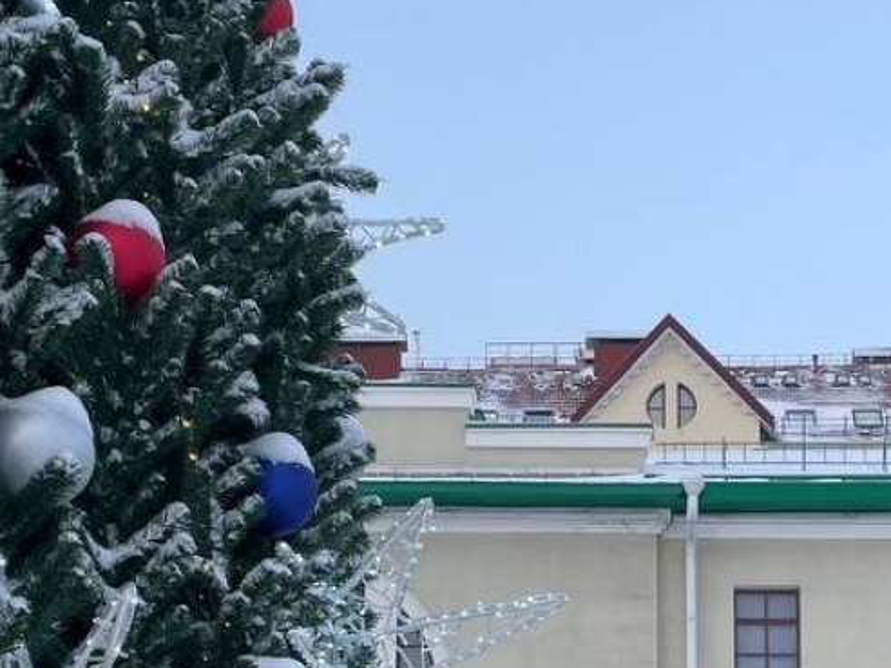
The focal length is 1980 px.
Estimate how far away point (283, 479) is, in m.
4.898
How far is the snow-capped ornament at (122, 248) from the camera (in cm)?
446.5
